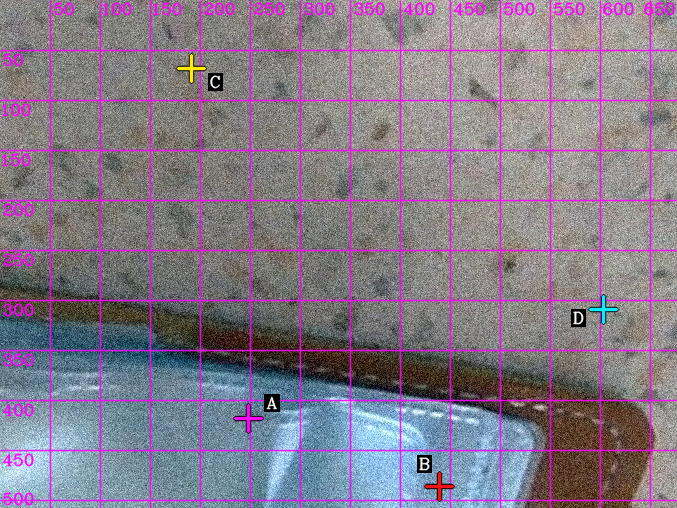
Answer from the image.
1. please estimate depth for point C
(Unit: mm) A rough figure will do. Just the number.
90
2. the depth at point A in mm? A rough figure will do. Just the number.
99
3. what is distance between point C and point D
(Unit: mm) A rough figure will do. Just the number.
58
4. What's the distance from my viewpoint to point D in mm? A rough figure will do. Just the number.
107
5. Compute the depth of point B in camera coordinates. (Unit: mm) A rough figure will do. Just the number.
109
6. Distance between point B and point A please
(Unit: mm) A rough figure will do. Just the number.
28
